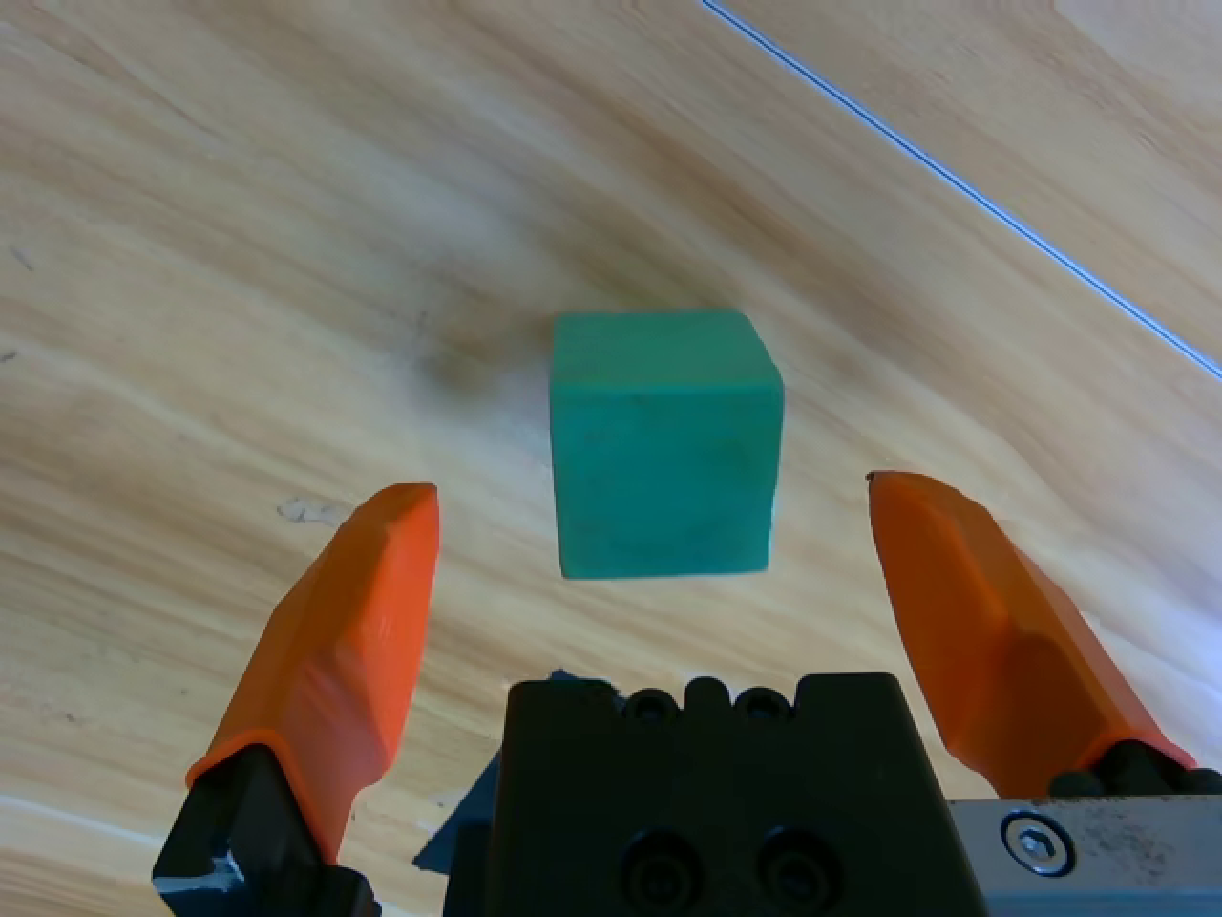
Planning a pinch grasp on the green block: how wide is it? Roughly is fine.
~4 cm
